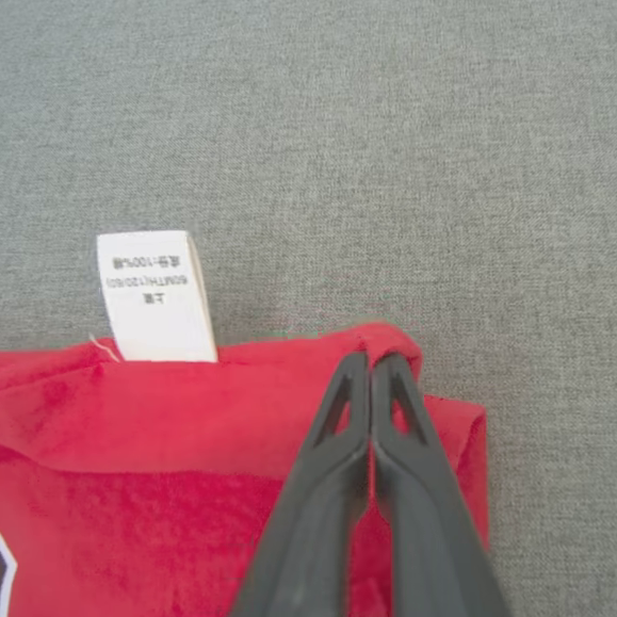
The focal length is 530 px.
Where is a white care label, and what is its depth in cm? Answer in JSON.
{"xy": [146, 258], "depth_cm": 11.8}
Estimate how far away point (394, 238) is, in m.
0.173
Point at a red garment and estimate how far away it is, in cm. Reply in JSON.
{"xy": [51, 482], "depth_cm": 15.6}
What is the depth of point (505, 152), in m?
0.181
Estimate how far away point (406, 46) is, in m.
0.209
